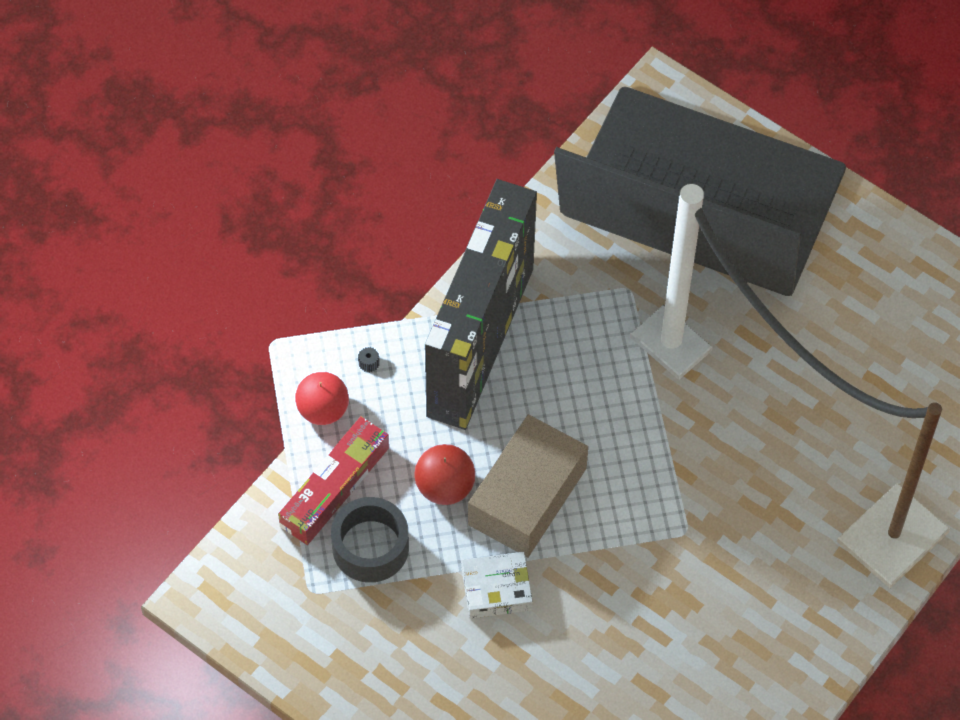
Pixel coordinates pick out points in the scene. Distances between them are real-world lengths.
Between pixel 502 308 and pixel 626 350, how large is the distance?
0.653 feet

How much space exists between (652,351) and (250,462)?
0.876 metres

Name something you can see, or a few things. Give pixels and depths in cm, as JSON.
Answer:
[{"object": "gear", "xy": [368, 359], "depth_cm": 363.7}]

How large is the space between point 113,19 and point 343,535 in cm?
150.1

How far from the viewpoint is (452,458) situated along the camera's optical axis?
3.508m

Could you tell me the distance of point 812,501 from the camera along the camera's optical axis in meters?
3.563

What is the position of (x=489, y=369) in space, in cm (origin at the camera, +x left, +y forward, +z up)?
(-1.3, 363.9, -1.3)

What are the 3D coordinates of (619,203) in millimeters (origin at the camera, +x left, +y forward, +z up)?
(-189, 3647, 212)

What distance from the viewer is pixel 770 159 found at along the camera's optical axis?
150.07 inches

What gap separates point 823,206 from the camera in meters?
3.774

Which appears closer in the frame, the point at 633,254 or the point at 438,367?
the point at 438,367

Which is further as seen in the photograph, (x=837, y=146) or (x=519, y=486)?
(x=837, y=146)

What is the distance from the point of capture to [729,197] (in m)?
3.780

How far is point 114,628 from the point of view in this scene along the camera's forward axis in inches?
162.64

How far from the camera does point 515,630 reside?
3.470 metres

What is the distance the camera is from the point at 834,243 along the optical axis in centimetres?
375.9

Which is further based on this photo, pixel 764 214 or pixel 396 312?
pixel 396 312

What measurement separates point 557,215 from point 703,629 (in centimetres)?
65.5
